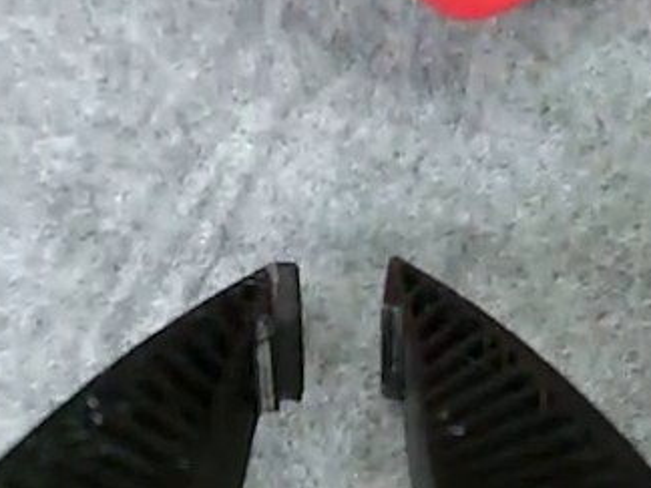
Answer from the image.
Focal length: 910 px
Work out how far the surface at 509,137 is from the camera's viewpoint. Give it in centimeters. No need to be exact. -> About 13 centimeters from the camera.
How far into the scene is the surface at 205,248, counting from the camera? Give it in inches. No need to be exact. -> It's 5 inches away.
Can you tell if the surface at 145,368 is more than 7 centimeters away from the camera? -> Yes.
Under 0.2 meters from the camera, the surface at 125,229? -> Yes.
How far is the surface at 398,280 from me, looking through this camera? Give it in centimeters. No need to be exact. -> Roughly 13 centimeters from the viewpoint.
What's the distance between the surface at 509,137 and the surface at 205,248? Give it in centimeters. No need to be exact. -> They're about 5 centimeters apart.
